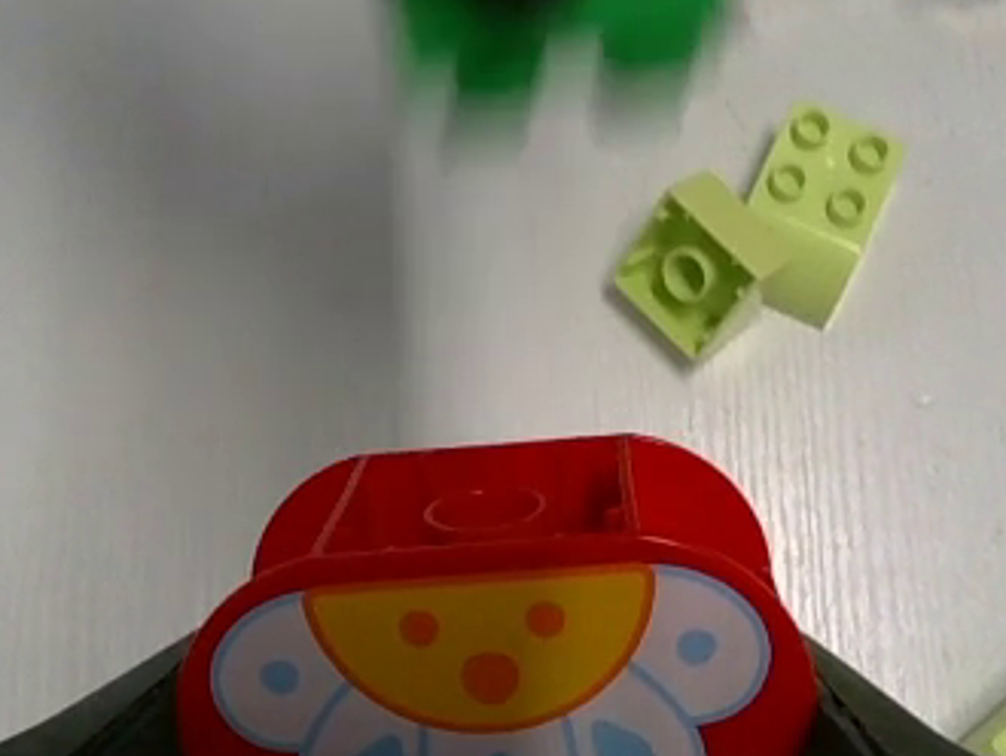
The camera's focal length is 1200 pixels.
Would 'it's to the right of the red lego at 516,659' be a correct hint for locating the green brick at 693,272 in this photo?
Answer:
yes
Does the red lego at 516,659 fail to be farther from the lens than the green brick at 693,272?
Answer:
yes
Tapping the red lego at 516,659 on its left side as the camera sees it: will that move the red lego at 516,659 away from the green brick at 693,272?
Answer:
no
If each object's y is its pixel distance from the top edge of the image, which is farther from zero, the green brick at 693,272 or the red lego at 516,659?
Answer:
the red lego
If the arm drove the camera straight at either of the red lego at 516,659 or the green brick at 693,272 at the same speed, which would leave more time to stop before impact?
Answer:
the green brick
